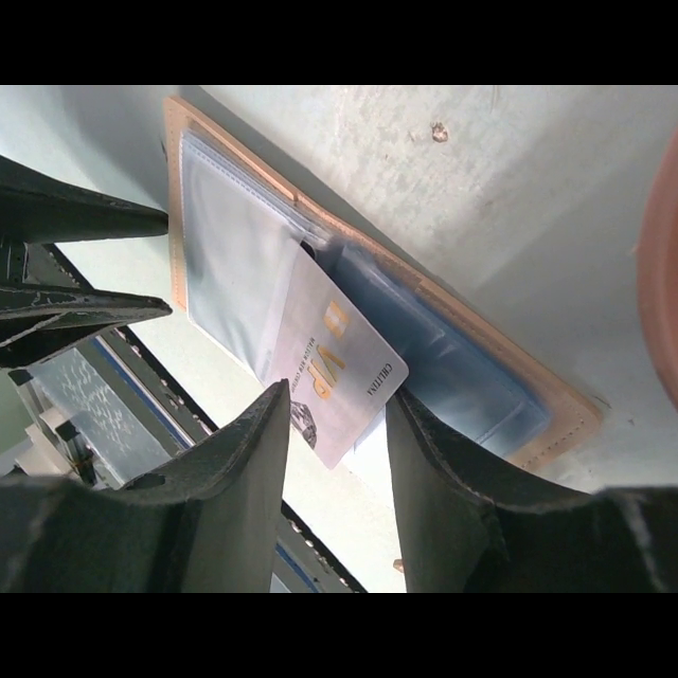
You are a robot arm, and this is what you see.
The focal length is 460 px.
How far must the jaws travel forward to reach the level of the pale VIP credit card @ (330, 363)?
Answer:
Close to 0.8 centimeters.
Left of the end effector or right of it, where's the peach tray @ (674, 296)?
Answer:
Right, that's it.
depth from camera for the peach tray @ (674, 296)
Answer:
Estimated at 5.0 centimeters.
